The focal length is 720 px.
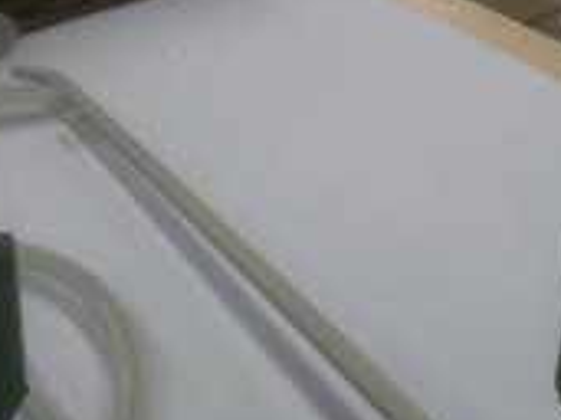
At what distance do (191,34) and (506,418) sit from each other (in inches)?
11.45

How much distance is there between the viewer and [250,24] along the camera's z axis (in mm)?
458

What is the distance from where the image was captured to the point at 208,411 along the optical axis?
0.24 m

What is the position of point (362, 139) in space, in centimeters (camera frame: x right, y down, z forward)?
(4.2, -3.6, 37.6)

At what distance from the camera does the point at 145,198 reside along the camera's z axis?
31.8 cm

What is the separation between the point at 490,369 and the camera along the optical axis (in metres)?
0.27

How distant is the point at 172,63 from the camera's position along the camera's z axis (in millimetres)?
409

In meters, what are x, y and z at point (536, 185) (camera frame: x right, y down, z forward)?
(0.126, -0.012, 0.364)

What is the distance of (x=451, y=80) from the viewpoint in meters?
0.43

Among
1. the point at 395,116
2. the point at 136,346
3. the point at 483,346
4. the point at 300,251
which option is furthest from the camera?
the point at 395,116

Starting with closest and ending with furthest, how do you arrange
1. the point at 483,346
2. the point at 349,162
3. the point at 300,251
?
the point at 483,346 < the point at 300,251 < the point at 349,162

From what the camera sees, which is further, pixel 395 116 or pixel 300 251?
pixel 395 116

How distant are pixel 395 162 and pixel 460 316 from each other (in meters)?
0.10

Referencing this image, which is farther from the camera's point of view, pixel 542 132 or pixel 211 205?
pixel 542 132

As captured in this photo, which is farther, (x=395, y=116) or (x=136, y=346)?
(x=395, y=116)

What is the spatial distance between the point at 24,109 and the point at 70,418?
18.6cm

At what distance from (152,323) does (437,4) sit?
0.39 meters

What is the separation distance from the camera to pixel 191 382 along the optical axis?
24.8 centimetres

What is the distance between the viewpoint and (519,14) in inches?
85.22

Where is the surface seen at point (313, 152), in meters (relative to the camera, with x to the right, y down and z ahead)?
(0.016, -0.028, 0.360)

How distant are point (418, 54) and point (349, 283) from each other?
212 mm

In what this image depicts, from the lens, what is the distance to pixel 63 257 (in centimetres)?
27.7

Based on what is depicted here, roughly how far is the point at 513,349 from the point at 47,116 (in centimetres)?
24.2
